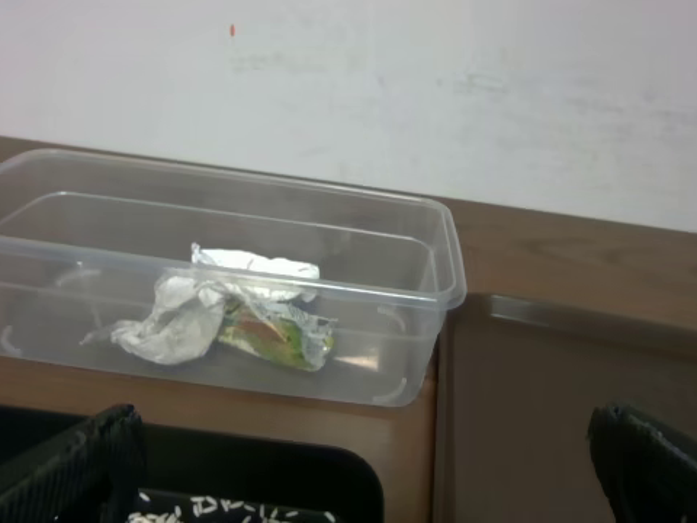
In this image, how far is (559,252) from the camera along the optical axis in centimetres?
52.2

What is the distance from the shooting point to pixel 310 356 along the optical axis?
28.4cm

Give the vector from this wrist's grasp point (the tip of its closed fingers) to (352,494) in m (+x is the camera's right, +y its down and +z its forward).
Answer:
(-0.001, 0.082, 0.138)

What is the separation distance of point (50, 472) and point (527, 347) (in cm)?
35.6

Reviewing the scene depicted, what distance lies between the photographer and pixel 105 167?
1.192 feet

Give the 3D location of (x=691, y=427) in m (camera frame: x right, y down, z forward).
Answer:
(0.238, 0.115, 0.314)

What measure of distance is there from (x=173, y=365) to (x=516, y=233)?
41.1 centimetres

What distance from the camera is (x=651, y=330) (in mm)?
398

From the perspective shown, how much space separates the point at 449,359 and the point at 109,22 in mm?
540

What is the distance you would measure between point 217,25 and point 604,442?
1.919 ft

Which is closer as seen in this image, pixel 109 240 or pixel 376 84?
pixel 109 240

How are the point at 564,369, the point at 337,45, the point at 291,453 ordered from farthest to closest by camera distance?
the point at 337,45, the point at 564,369, the point at 291,453

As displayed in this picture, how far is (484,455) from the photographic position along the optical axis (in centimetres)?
28.1

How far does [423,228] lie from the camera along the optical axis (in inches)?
14.04

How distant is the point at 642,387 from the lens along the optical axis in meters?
0.345

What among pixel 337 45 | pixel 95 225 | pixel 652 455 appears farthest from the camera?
pixel 337 45

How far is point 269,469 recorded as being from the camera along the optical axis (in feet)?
0.775

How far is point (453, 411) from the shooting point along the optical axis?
12.12 inches

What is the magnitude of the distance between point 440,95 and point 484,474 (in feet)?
1.403

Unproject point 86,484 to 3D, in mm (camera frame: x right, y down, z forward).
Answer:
(-45, 38, 81)

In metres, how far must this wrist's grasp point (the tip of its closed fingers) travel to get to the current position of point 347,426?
0.209

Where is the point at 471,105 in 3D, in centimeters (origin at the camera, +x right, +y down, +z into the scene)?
(14.6, -18.5, 55.4)

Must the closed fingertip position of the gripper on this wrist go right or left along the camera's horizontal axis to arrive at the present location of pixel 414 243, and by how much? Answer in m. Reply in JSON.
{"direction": "right", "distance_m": 0.049}

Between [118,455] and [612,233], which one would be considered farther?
[612,233]

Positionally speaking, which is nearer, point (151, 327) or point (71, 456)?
point (71, 456)

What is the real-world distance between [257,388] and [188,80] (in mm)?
430

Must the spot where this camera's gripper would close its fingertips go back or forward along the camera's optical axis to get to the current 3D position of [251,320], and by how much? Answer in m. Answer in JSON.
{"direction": "forward", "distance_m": 0.175}
